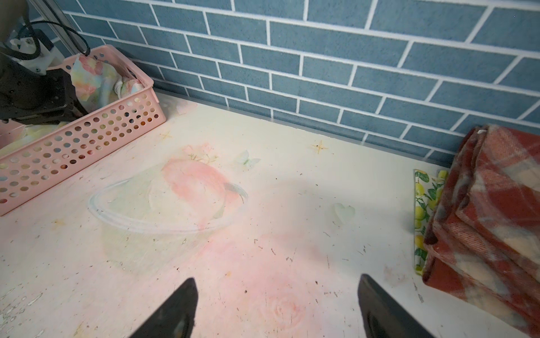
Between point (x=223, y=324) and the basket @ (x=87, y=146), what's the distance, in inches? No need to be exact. About 15 in
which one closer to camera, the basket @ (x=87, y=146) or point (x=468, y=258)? Point (x=468, y=258)
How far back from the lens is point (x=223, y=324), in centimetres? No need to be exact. About 23 cm
